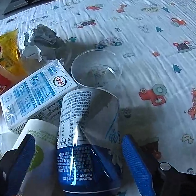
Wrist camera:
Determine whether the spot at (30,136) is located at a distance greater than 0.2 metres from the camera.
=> nope
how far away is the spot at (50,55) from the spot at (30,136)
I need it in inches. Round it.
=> 6
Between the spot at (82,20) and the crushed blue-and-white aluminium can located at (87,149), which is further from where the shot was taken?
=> spot at (82,20)
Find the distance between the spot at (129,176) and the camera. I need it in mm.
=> 168
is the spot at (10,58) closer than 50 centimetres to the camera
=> yep
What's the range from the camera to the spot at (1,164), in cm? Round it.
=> 7
